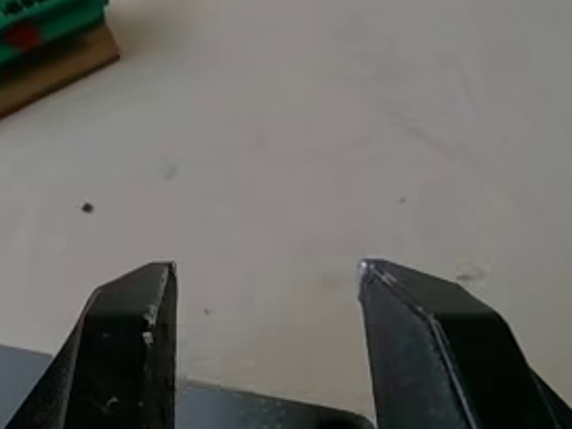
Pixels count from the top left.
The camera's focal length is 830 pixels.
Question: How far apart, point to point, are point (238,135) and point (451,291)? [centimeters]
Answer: 11.2 cm.

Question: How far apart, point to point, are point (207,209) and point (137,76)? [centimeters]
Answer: 4.0 cm.

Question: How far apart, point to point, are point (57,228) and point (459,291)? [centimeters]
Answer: 11.1 cm.

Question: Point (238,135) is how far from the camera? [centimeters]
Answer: 19.4 cm.

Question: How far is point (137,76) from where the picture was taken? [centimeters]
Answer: 19.9 cm.

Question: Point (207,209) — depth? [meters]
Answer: 0.184 m.

